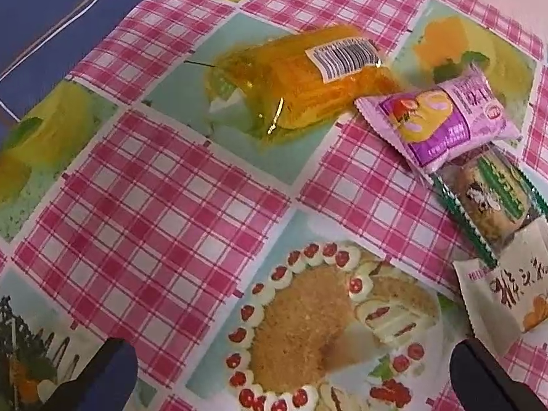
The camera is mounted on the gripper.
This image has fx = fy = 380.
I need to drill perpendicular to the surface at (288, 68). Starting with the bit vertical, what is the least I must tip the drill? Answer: 12°
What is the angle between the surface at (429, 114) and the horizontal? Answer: 18°
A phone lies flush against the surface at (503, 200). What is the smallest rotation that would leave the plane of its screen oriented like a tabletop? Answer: 6°
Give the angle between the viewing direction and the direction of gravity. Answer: 24°
